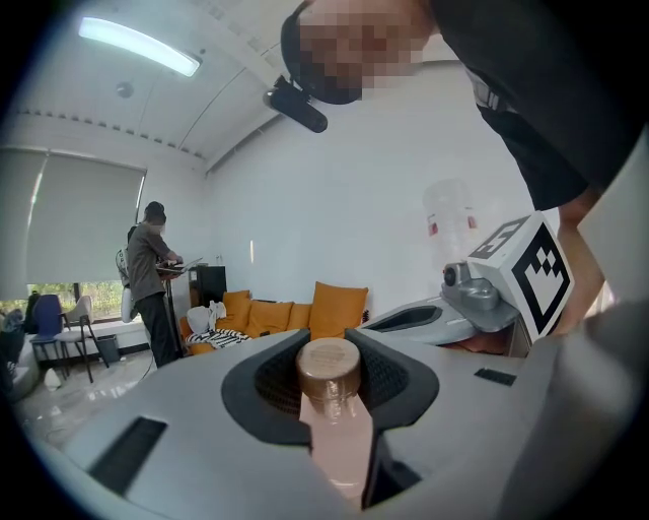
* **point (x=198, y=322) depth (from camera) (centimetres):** 128
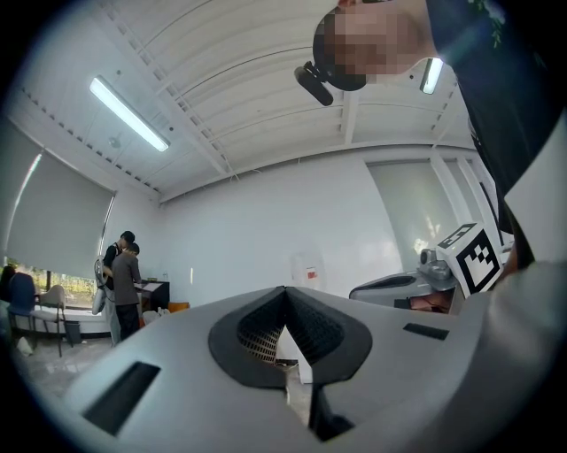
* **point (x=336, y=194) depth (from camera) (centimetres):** 174
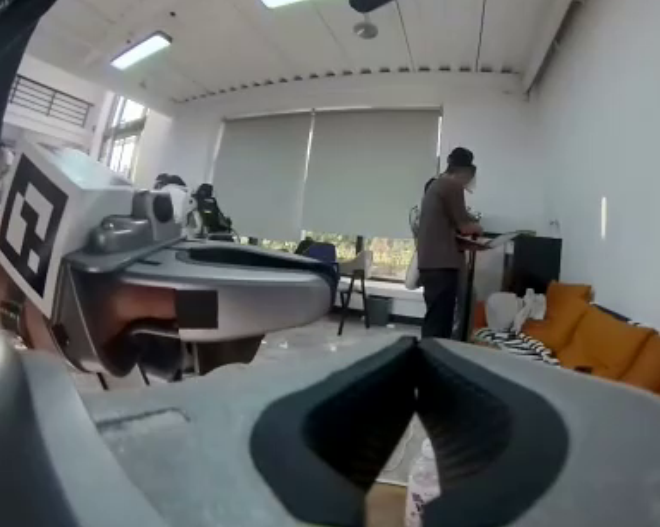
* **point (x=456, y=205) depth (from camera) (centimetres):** 135
